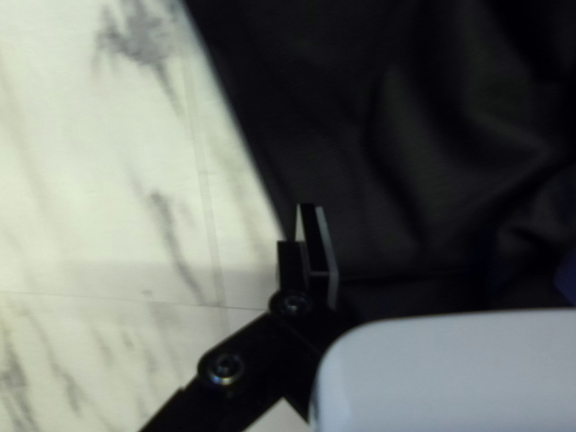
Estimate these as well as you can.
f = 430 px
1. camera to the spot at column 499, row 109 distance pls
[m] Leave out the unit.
0.167
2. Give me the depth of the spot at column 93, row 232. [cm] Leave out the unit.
26.5
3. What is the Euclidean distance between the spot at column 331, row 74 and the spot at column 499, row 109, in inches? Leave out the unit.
2.6
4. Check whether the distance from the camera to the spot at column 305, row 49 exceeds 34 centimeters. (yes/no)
No.
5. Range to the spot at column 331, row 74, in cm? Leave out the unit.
18.5
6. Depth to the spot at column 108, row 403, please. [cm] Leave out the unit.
30.1
